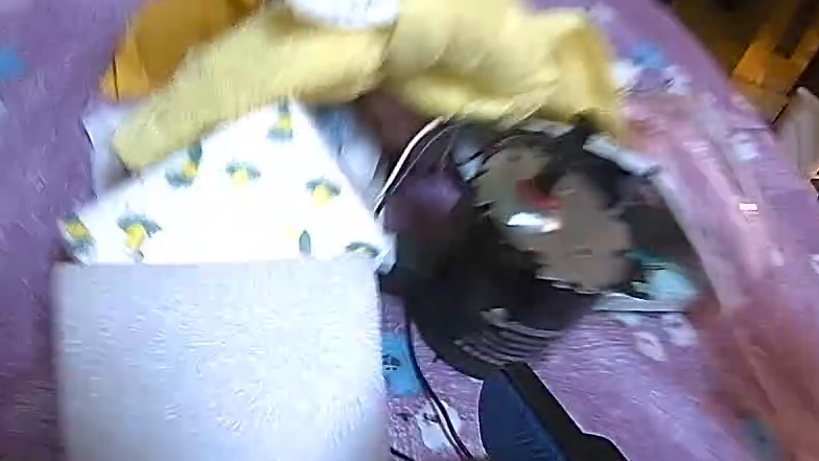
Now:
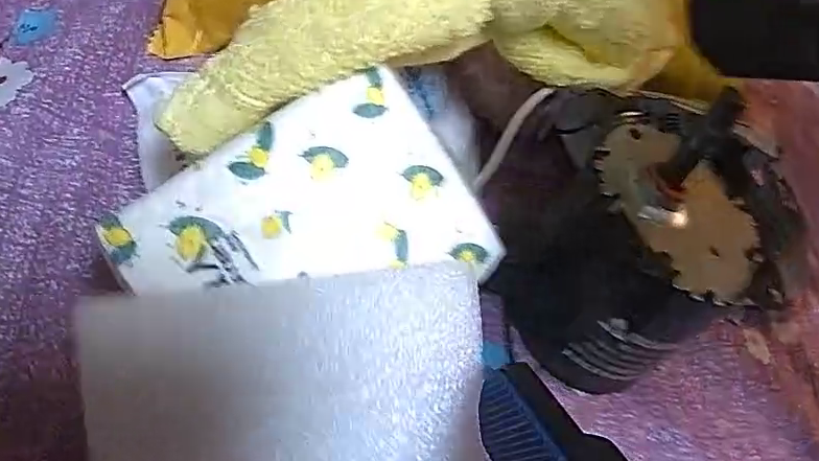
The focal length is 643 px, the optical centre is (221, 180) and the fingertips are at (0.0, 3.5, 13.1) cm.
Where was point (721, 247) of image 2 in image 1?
[592, 248]
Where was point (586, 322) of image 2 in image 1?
[471, 313]
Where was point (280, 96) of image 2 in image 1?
[207, 123]
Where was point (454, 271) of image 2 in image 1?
[353, 264]
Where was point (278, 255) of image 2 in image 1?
[204, 247]
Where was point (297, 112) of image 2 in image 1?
[221, 135]
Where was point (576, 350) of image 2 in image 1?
[467, 341]
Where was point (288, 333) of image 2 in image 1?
[210, 303]
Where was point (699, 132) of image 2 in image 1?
[561, 153]
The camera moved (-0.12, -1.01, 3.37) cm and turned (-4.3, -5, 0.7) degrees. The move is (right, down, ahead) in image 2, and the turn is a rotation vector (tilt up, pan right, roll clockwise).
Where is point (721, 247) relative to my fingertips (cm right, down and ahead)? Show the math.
In image 1: (592, 248)
Lens distortion: too large to triangulate
Depth ≈ 12.4 cm
Right of the camera ≈ 12.5 cm
Down from the camera ≈ 1.7 cm
From the fingertips = (right, down, depth) - fingertips = (12.5, 1.7, 12.4) - (0.0, 3.5, 13.1) = (12.5, -1.8, -0.7) cm
Would the fingertips close on that exact spot? no
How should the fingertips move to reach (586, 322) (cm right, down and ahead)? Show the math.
In image 1: (471, 313)
Lens distortion: too large to triangulate
Depth ≈ 14.0 cm
Right of the camera ≈ 9.2 cm
Down from the camera ≈ 3.6 cm
From the fingertips = (right, down, depth) - fingertips = (9.2, 3.6, 14.0) - (0.0, 3.5, 13.1) = (9.2, 0.1, 0.9) cm
Would the fingertips close on that exact spot? no
